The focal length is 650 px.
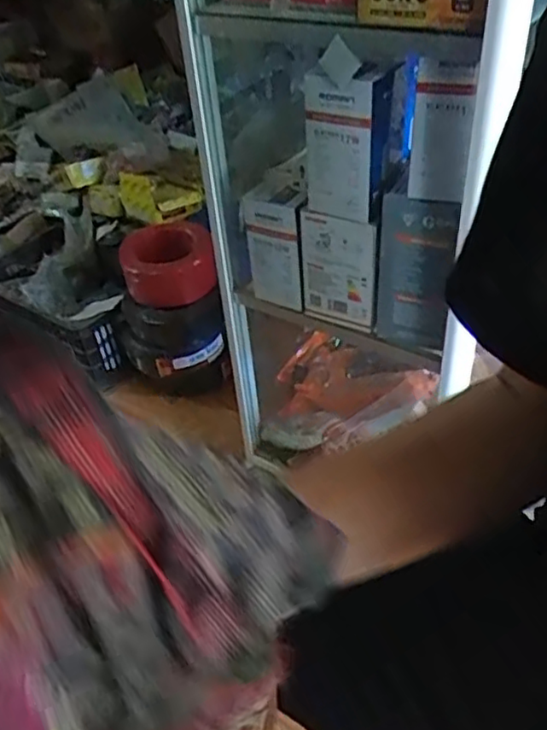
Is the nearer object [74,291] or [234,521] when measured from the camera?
[234,521]

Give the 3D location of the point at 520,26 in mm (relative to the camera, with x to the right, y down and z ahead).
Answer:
(212, -290, 578)

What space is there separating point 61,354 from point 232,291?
63.7cm

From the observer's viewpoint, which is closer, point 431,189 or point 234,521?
point 234,521

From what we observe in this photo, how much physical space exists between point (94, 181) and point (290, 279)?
1.076 meters

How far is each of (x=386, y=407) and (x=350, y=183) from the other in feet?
1.261

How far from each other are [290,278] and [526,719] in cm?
64.2

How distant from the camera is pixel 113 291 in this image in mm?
1744

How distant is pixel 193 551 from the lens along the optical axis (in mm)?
235

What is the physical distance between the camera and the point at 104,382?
4.939 ft

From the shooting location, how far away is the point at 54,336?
57.11 inches

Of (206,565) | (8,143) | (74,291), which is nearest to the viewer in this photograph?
(206,565)

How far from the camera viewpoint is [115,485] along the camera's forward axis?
0.218 metres

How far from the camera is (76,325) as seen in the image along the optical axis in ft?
4.769

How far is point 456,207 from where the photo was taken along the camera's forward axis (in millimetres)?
699

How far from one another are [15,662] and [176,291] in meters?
1.230

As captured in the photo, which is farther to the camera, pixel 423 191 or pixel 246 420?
pixel 246 420

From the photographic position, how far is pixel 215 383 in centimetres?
145.7

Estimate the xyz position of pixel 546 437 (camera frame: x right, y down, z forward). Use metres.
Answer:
(0.157, 0.042, 0.378)

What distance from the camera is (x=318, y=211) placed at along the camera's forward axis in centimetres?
79.5

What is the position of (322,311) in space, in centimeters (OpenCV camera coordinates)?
(6.7, -7.3, 89.2)

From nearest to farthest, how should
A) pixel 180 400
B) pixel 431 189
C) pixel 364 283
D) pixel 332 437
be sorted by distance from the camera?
pixel 431 189 < pixel 364 283 < pixel 332 437 < pixel 180 400

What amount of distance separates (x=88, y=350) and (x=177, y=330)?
0.692ft
